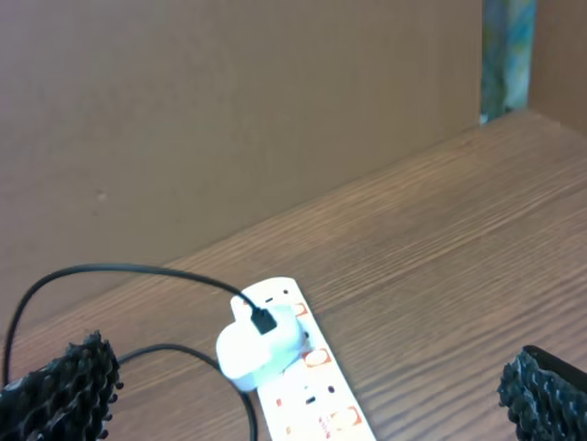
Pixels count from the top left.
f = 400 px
Before grasping the socket strip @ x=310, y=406, what lateral and vertical alignment move is needed? [centimetres] Answer in a sentence. Jog 1.0 cm to the left and 17.5 cm down.
What is the forward (approach-axis) distance from the jaw tips to the socket strip? [centimetres] Tell me briefly. 13.6 cm along the approach axis.
